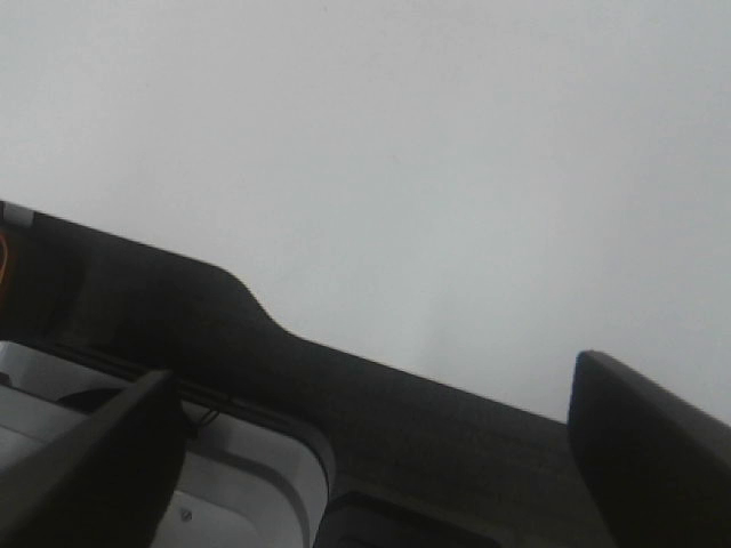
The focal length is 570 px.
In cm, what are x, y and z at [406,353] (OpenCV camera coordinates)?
(2.2, 5.5, 31.3)

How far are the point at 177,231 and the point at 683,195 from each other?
283 millimetres

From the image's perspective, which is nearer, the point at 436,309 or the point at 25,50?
the point at 436,309

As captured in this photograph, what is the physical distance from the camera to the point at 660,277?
1.018 feet

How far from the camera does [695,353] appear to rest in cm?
30.4

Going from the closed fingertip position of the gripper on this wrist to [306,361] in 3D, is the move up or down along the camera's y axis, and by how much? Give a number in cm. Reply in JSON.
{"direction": "down", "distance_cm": 20.0}

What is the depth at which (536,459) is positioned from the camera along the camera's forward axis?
116.7 cm

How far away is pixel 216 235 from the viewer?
328mm

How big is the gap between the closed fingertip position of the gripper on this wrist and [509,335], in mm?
206

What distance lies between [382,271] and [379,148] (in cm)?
7.1

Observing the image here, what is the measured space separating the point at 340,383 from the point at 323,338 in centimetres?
92.7

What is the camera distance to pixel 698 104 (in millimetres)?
320

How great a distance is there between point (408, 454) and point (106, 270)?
777mm

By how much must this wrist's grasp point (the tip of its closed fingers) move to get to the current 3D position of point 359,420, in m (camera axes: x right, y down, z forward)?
(-0.014, 0.321, 1.086)

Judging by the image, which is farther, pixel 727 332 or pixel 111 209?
pixel 111 209

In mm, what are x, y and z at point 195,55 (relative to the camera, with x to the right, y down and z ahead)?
(-101, -118, 342)

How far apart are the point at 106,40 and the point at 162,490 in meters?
0.32

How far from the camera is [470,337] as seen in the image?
1.024 feet

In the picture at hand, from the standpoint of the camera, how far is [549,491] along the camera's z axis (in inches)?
45.85

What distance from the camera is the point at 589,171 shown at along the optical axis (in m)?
0.32

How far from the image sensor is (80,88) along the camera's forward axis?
13.54 inches

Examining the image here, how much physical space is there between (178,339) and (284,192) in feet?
3.38

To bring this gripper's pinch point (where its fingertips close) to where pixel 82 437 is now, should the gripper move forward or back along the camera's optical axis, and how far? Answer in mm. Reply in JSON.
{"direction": "back", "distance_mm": 30}

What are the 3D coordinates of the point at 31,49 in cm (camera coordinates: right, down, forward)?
(-20.2, -12.4, 34.9)
